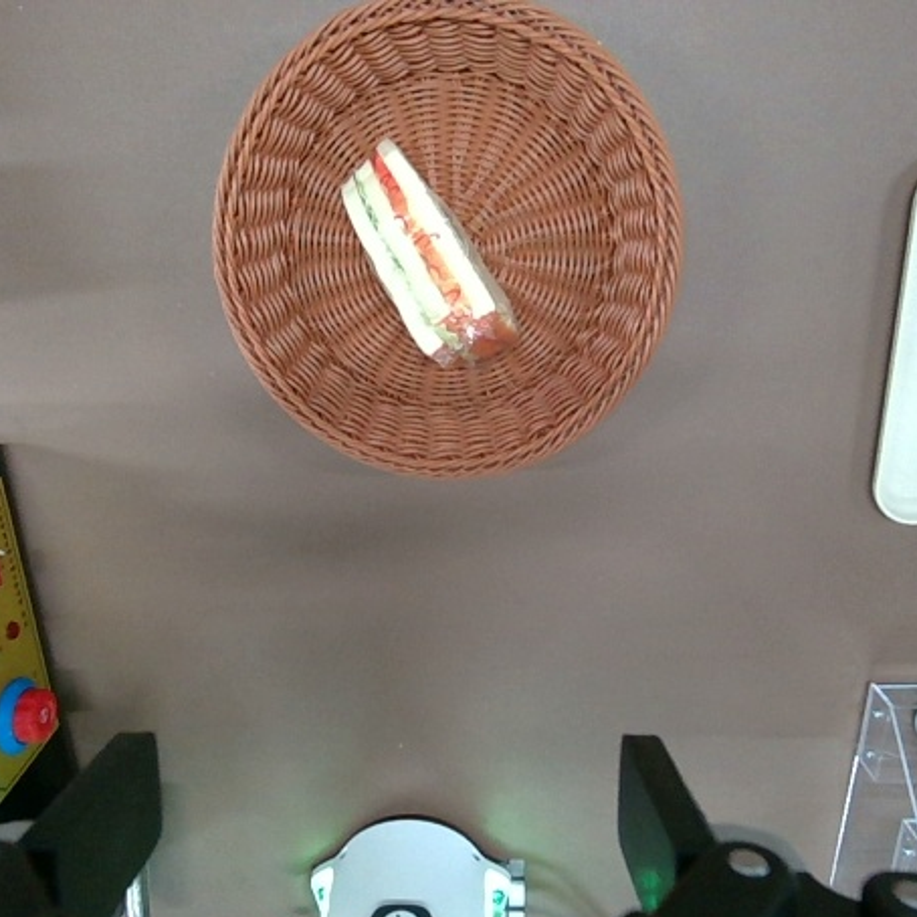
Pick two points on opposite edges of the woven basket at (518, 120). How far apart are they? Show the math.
Real size ≈ 29.0 cm
Edges: (215, 238), (679, 238)
Size in pixels = 679 - 215 = 464 px
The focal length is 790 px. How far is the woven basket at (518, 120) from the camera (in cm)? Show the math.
Depth = focal length · real size / size in pixels = 790 · 29.0 / 464 = 49.4 cm
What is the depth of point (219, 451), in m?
0.599
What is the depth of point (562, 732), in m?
0.685
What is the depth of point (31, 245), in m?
0.547
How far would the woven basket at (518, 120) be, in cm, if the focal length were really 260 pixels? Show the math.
Depth = focal length · real size / size in pixels = 260 · 29.0 / 464 = 16.2 cm
